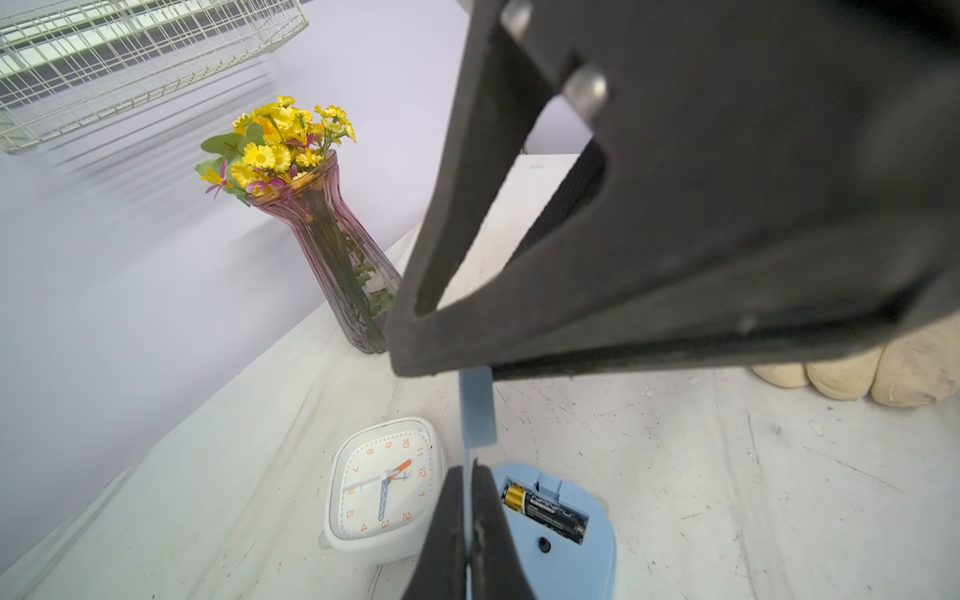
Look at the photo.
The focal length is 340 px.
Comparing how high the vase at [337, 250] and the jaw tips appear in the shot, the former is higher.
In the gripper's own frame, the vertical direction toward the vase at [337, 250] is down.
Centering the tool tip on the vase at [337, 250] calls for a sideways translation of 15 cm left.
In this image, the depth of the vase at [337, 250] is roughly 37 cm.
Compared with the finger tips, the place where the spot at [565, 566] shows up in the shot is lower.
